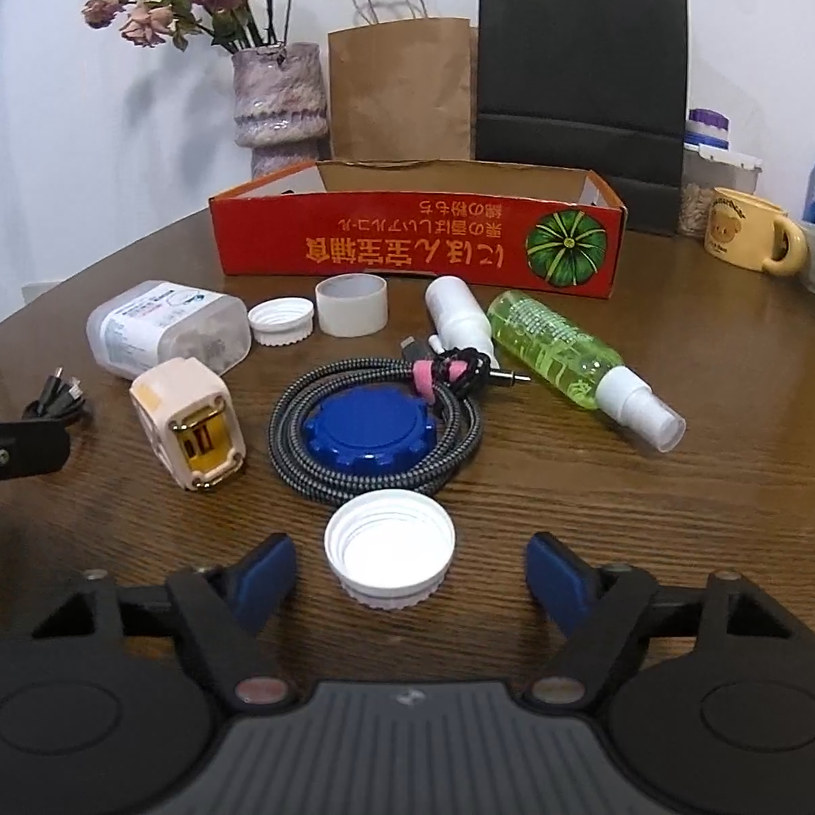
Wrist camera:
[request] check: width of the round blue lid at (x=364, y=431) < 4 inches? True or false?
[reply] True
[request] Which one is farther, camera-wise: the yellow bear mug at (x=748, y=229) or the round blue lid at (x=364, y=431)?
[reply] yellow bear mug
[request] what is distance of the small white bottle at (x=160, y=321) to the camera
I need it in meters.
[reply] 0.237
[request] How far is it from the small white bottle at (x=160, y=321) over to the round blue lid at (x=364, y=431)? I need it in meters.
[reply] 0.132
